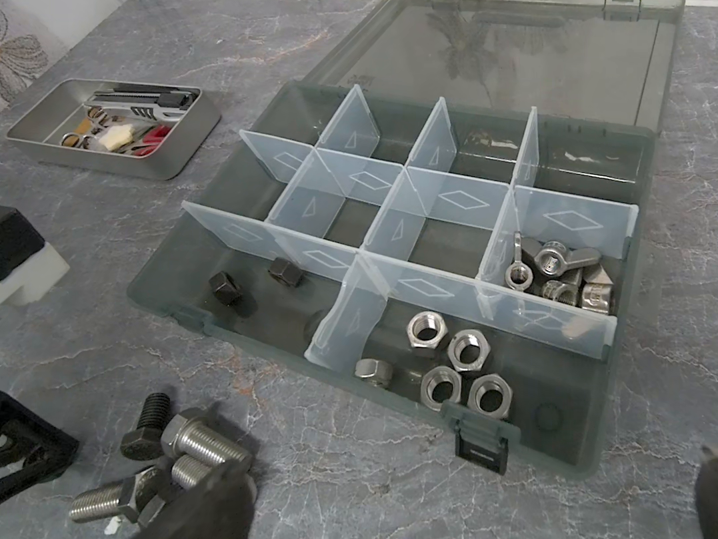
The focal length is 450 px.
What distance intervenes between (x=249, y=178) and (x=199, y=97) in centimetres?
14.2

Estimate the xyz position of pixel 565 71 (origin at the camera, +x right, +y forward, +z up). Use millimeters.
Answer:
(178, 352, 161)

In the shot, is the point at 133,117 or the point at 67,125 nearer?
the point at 133,117

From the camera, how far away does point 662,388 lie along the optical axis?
0.22 meters

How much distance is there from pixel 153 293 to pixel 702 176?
1.260 feet

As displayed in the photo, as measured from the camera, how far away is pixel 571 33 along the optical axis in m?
0.37

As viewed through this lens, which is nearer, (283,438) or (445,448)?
(445,448)

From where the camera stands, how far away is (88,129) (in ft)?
1.77

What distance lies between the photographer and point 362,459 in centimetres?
27.2

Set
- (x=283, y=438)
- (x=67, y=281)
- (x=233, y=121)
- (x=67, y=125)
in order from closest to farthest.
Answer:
1. (x=283, y=438)
2. (x=67, y=281)
3. (x=233, y=121)
4. (x=67, y=125)

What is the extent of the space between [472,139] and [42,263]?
0.895 feet

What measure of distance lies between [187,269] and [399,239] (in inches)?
6.09

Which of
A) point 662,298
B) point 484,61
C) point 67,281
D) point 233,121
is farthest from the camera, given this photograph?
point 233,121

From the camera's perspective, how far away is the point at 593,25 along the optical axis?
363 millimetres

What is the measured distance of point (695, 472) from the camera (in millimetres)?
201

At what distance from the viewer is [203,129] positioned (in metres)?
0.48

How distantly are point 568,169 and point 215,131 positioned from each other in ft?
1.15

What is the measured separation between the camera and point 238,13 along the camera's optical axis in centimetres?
60.7

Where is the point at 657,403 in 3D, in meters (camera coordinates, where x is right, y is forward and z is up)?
(0.161, 0.220, -0.069)

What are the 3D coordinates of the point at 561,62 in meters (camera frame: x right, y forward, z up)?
(0.177, 0.357, 0.171)

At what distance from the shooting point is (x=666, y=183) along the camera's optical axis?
0.28 metres

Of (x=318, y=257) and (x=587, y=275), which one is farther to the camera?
(x=318, y=257)

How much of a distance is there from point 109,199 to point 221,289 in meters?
0.21
